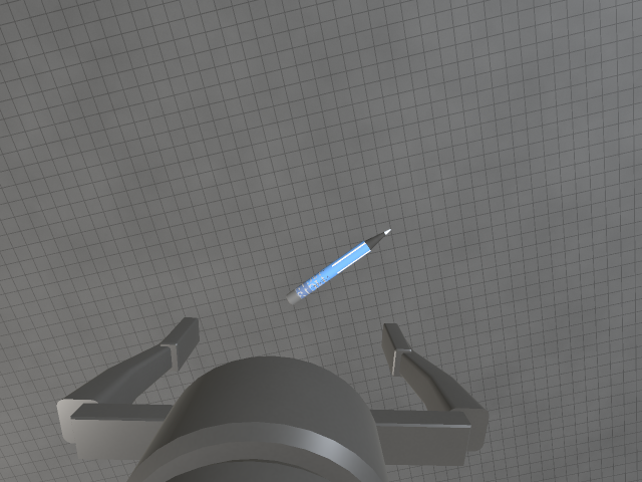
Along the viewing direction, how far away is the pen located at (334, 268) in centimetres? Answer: 24
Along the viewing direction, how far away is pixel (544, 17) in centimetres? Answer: 21
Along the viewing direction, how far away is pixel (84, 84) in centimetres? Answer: 22
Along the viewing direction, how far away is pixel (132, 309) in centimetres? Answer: 25
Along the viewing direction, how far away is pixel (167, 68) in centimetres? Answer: 21
